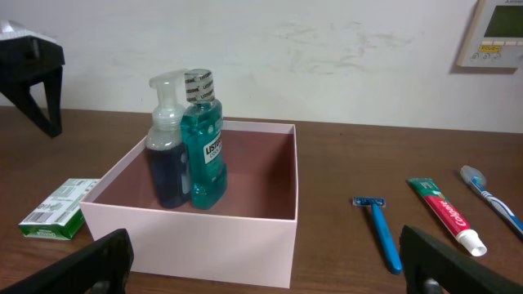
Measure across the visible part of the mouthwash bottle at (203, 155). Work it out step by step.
Real span: about 17.9 cm
Edge pixels: (197, 69), (208, 208)
Apparent span = sqrt((208 - 197)^2 + (208 - 69)^2) = 139 px
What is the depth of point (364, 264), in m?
0.29
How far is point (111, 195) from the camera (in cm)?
27.1
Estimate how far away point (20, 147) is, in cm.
50.0
